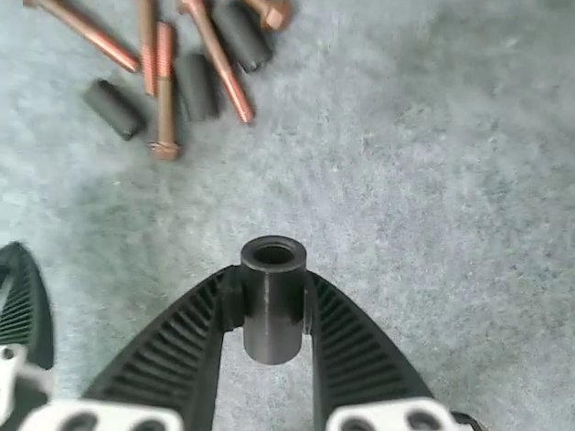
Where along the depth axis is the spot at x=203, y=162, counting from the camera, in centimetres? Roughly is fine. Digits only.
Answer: 25
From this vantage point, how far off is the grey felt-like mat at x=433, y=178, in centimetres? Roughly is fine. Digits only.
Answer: 24
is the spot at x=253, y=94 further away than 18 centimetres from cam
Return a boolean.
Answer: True
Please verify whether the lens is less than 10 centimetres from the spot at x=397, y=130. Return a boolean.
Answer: False
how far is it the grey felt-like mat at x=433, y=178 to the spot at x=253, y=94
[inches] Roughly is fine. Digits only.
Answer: 5
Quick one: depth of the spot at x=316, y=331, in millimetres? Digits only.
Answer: 105
